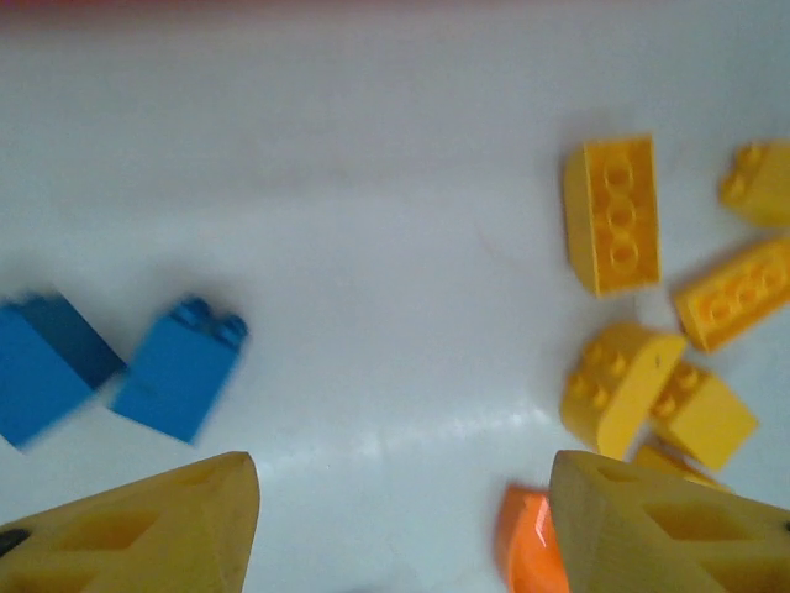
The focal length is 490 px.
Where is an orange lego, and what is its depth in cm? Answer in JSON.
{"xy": [720, 305], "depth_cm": 23.5}
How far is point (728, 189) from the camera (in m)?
0.23
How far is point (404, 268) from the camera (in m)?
0.21
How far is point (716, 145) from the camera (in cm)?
23.0
